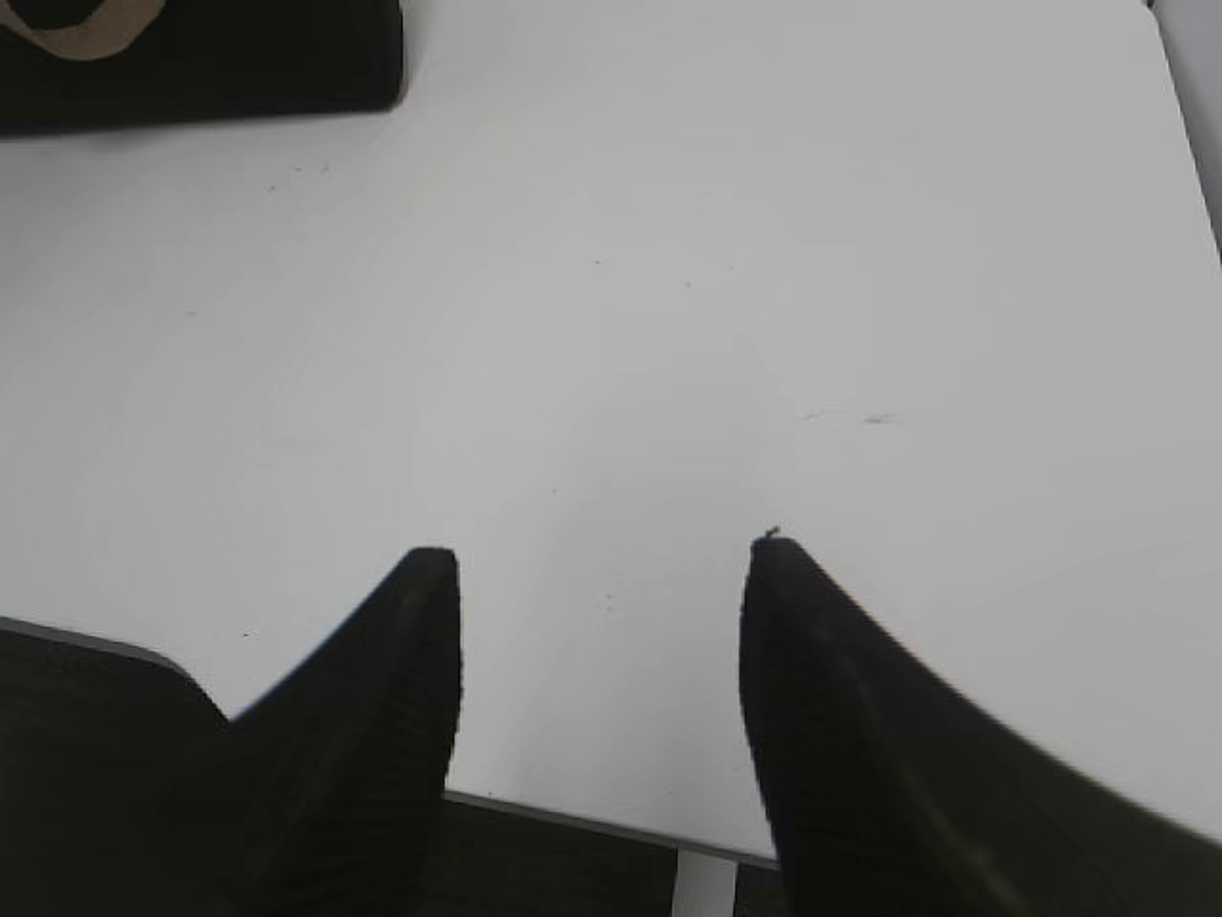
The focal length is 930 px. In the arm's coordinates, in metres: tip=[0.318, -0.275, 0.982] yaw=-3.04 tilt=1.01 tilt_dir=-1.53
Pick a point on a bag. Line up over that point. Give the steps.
Bag: at (212, 65)
Where the gripper would land: (529, 870)
Offset right in the image: about -0.156 m
Offset up in the image: about 0.332 m
Image right, in the arm's axes = (cos(yaw), sin(yaw)) = (cos(-3.04), sin(-3.04)) = (-0.995, -0.101)
Image up, in the arm's axes = (-sin(yaw), cos(yaw)) = (0.101, -0.995)
Move = offset right * image right + offset up * image up = -0.156 * (-0.995, -0.101) + 0.332 * (0.101, -0.995) = (0.189, -0.315) m
Goal = tip + move = (0.318, -0.275) + (0.189, -0.315) = (0.507, -0.590) m
Length of the move = sqrt(0.189^2 + (-0.315)^2) = 0.367 m
Lined up to begin with (within 0.02 m)? 0.367 >= 0.02, so no
